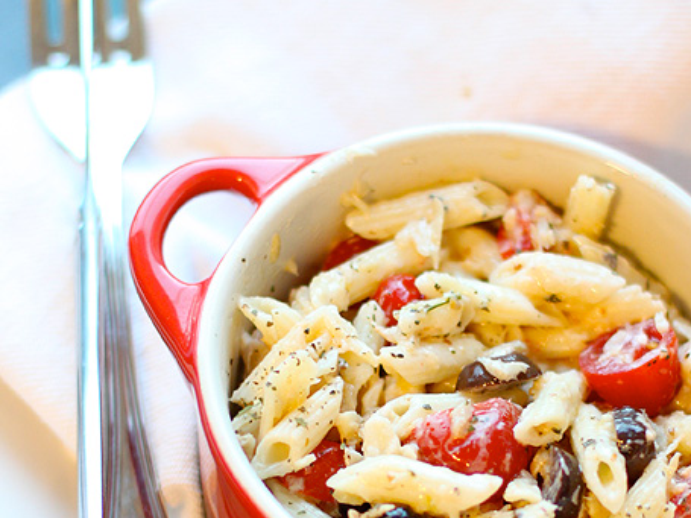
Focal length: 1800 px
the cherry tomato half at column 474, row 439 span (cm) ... 2
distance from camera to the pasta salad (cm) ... 33
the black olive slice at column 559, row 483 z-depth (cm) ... 32
